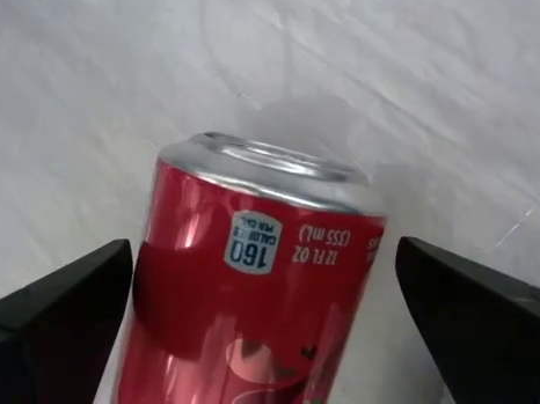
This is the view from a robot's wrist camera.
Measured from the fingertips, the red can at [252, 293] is 3 cm away.
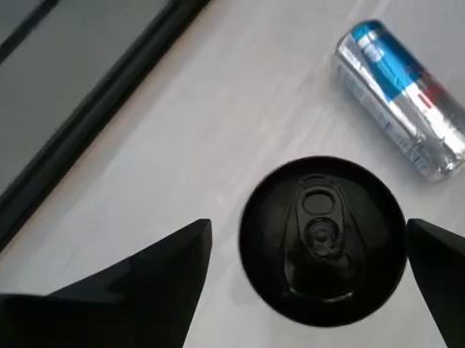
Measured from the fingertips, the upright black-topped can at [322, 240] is 1 cm away.
